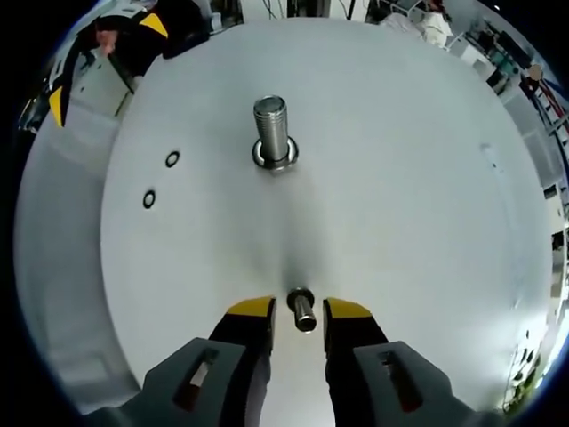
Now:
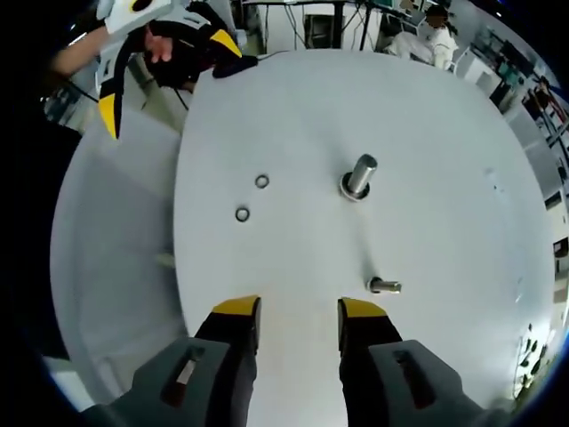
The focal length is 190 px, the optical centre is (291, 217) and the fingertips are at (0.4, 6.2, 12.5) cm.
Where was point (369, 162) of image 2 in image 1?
[269, 106]
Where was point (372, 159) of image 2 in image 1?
[276, 102]
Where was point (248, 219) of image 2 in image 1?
[154, 204]
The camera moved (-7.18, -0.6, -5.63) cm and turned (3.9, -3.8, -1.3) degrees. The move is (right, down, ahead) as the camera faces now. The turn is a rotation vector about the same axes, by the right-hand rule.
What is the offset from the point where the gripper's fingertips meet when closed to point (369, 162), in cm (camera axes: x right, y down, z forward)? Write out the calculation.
Same point in image 1: (269, 106)
Lens distortion: too large to triangulate
Depth ≈ 15.3 cm
Right of the camera ≈ 6.9 cm
Down from the camera ≈ -4.9 cm
From the fingertips = (right, down, depth) - fingertips = (6.9, -4.9, 15.3) - (0.4, 6.2, 12.5) = (6.5, -11.1, 2.8) cm
Between the fingers? no
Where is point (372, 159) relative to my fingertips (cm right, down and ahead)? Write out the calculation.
Same point in image 1: (276, 102)
Lens distortion: too large to triangulate
Depth ≈ 15.4 cm
Right of the camera ≈ 7.3 cm
Down from the camera ≈ -5.2 cm
From the fingertips = (right, down, depth) - fingertips = (7.3, -5.2, 15.4) - (0.4, 6.2, 12.5) = (6.9, -11.4, 2.9) cm
Between the fingers? no
